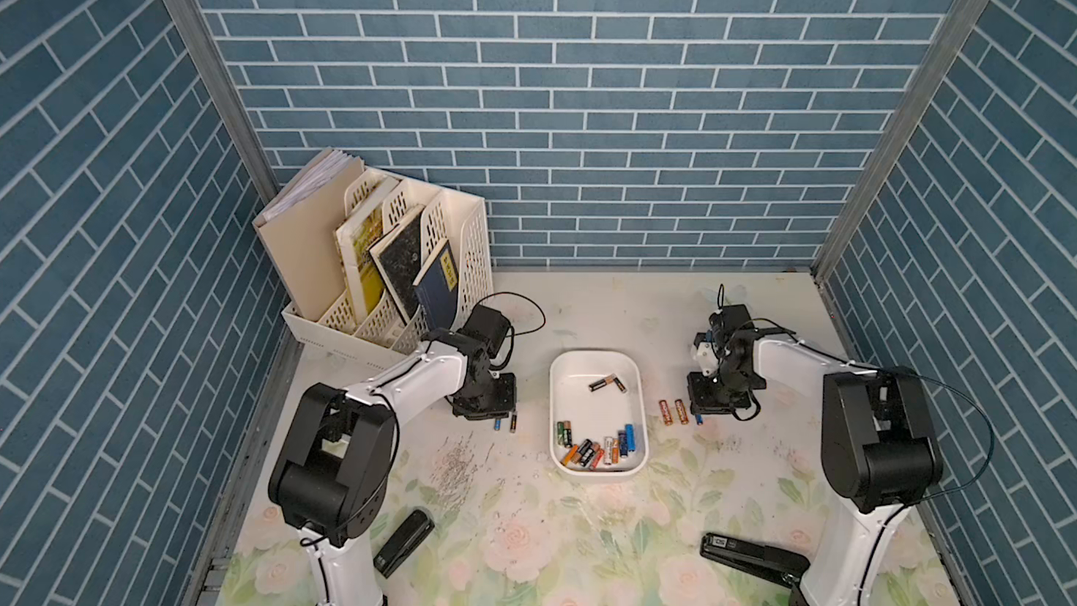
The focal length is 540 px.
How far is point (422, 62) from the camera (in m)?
0.908
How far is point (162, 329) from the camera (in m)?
0.793
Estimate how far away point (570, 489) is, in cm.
90.8
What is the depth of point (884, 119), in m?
0.998
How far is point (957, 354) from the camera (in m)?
0.873
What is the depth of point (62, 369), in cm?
62.9
